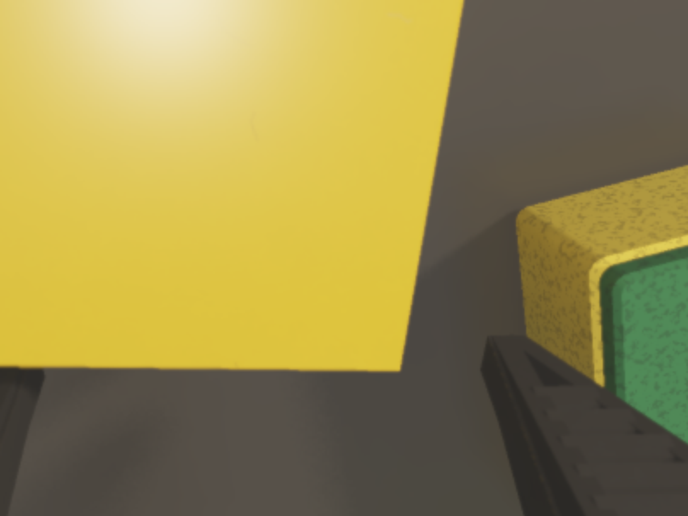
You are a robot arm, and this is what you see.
Judging from the image, how far is the block at <198, 157> from the point at <317, 462>? Measure in centimetres.
Answer:
Around 10.2 cm, point to point.
What depth would a depth sensor at the camera report for the point at <431, 329>? Measure in centimetres.
Answer:
Maybe 16.3 cm.
Which is at less depth: the point at <586, 120> or the block at <198, 157>?
Answer:
the block at <198, 157>
Checking: how far is the point at <440, 402> from my camera right now? Measure in centimetres.
Answer:
Looks like 17.1 cm.
How far does the point at <641, 120> lie from the point of view of this shot? Measure in centimetres.
Answer:
Looks like 15.6 cm.
What's the depth to the point at <317, 462>? Measure in centimetres.
Answer:
16.9 cm or so.
please estimate depth for the point at <462, 397>
Measure in centimetres.
Answer:
Its depth is about 17.1 cm.
Tell me how far into the scene the point at <203, 77> sits, measured from the camera. Measure in centimetres.
Answer:
Roughly 8.2 cm.
